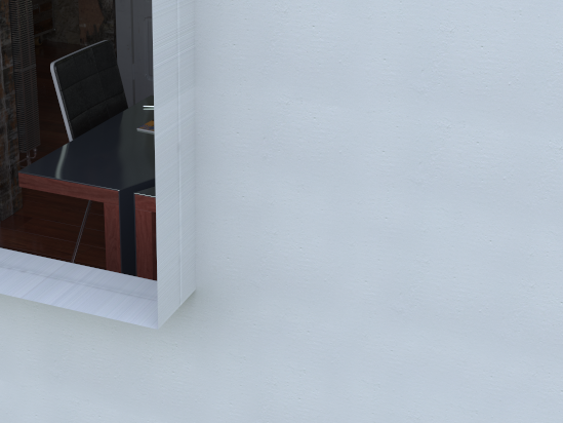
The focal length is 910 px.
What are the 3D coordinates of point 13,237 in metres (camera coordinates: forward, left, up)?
(4.23, 1.20, -0.11)

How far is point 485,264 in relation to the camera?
2154 millimetres

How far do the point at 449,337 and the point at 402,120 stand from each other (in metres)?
0.56

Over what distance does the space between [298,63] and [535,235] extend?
0.68 meters

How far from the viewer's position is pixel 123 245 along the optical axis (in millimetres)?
3217

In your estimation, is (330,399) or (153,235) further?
(153,235)

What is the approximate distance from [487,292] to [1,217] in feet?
9.32

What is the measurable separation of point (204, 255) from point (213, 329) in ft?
0.72

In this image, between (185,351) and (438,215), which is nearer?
(438,215)

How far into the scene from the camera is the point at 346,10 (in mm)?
2027

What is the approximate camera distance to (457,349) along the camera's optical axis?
2272mm

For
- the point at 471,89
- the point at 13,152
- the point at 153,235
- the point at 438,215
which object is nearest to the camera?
the point at 471,89

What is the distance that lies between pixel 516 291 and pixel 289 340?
62cm

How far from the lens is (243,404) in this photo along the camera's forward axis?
259cm

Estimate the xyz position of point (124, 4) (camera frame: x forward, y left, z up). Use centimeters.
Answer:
(550, 96, 126)

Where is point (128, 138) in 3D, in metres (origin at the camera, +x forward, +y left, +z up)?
(3.56, 0.59, 0.29)

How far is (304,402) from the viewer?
2.51 metres

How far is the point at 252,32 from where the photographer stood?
2.13m

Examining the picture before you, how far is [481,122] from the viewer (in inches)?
79.4

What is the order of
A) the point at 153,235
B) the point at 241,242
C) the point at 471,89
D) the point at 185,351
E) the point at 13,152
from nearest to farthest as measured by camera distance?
the point at 471,89, the point at 241,242, the point at 185,351, the point at 153,235, the point at 13,152

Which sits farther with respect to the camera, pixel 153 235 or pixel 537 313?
pixel 153 235

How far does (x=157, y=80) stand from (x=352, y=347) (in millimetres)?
855

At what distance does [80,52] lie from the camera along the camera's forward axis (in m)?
3.72
